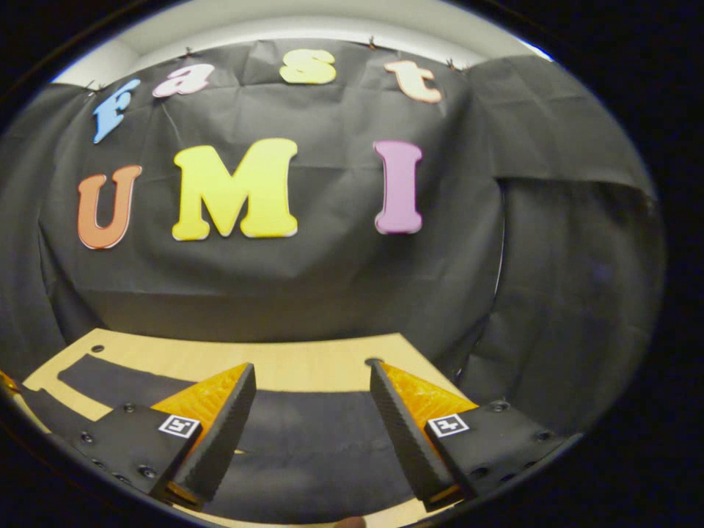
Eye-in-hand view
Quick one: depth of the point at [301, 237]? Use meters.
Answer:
Looks like 0.58 m.
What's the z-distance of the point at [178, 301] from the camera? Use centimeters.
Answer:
The camera is 52 cm from the point at [178, 301].
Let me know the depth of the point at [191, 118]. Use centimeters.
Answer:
The depth is 43 cm.
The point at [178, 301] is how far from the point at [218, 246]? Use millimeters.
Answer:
Just about 220 mm.
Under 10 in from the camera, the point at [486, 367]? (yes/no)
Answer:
No
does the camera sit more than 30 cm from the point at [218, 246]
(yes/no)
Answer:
Yes
